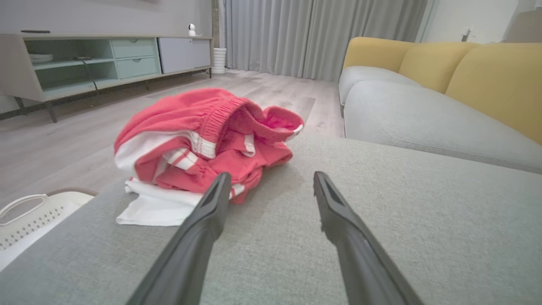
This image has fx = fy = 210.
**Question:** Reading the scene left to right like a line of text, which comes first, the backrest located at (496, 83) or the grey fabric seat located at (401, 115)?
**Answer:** The grey fabric seat.

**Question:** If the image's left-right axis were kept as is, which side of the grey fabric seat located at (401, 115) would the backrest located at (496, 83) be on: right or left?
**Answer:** Right.

